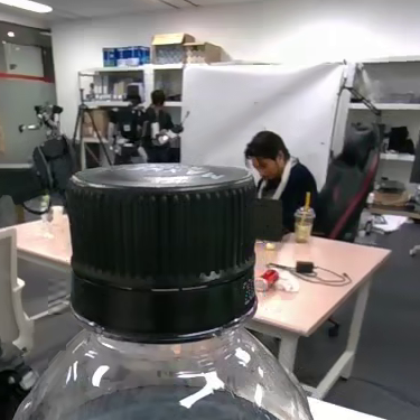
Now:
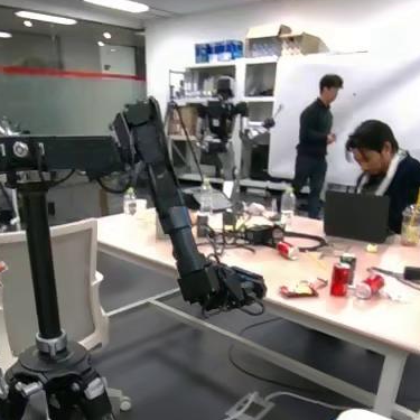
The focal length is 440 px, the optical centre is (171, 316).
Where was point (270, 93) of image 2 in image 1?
[178, 98]
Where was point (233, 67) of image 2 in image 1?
[141, 72]
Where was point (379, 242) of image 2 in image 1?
[276, 240]
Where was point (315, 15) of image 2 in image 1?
[215, 26]
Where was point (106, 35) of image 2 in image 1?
[11, 34]
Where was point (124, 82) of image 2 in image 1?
[32, 83]
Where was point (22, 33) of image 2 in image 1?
out of view
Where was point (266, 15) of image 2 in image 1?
[170, 23]
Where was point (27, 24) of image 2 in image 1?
out of view
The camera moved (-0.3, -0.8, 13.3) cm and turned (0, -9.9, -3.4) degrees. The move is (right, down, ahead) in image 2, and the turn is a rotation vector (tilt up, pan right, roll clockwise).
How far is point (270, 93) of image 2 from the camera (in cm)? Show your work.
Match in image 1: (178, 98)
Lens distortion: small
With the camera's turn undone = (178, 98) rotated by (0, 9.9, 3.4) degrees = (268, 97)
Parallax in y = 97 - 93 = 4 px, too small to triangulate
Depth ≈ 644.5 cm
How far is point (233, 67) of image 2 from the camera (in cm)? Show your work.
Match in image 1: (141, 72)
Lens distortion: small
With the camera's turn undone = (141, 72) rotated by (0, 9.9, 3.4) degrees = (232, 71)
Parallax in y = 71 - 67 = 4 px, too small to triangulate
Depth ≈ 664.7 cm
